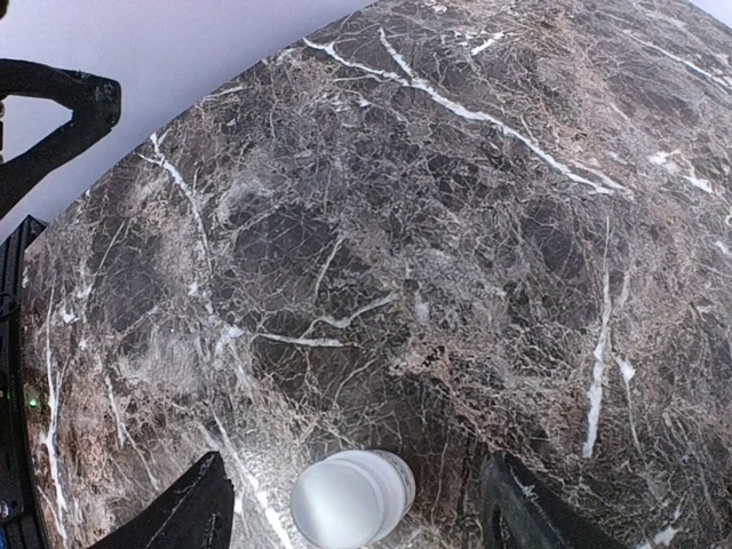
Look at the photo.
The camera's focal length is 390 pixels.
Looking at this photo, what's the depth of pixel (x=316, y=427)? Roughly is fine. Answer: 17 centimetres
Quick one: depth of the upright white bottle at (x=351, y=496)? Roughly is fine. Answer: 10 centimetres
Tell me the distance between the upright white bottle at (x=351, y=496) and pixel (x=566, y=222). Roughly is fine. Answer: 16 centimetres
